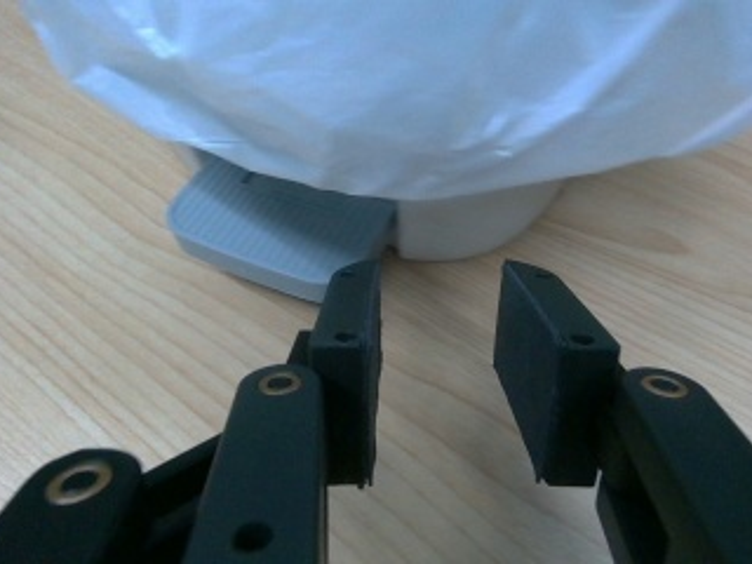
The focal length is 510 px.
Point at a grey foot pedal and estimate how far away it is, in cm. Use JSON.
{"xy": [273, 229], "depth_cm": 15.9}
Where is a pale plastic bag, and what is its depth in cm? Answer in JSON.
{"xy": [398, 99], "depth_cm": 8.4}
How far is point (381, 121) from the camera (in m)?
0.085
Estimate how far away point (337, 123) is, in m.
0.085
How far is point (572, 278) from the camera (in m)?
0.180
